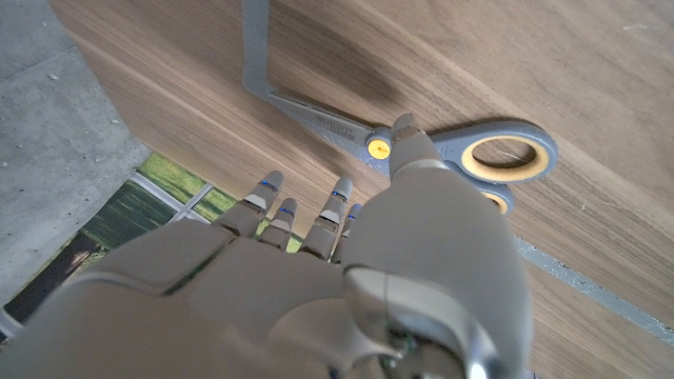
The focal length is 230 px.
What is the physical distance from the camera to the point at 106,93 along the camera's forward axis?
11.90 inches

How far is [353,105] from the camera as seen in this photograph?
172mm

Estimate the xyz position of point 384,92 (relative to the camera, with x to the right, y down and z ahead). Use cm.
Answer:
(2.9, -6.5, 15.5)

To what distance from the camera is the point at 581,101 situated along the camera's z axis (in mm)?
117

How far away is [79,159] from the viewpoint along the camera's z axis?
1.033 ft

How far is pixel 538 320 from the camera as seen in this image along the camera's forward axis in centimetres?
29.7

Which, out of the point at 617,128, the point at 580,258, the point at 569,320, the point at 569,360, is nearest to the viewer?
the point at 617,128

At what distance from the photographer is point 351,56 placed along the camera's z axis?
0.146 meters

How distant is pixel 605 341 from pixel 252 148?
0.454 m

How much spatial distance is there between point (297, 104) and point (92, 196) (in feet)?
1.231

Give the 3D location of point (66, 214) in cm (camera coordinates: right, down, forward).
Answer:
(-38.3, 2.1, 32.7)

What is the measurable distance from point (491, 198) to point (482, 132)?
0.054 m

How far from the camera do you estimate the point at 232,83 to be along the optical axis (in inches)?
8.01

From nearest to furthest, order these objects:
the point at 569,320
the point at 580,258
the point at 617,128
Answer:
the point at 617,128 < the point at 580,258 < the point at 569,320

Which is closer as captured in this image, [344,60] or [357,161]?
[344,60]

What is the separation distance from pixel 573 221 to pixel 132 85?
0.440 meters

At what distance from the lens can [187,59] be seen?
0.202m

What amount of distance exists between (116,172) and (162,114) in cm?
16.7

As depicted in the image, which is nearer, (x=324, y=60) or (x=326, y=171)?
(x=324, y=60)

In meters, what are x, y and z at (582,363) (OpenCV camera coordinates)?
(0.345, 0.219, 0.334)

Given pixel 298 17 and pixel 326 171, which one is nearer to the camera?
pixel 298 17

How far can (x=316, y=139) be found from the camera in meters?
0.213
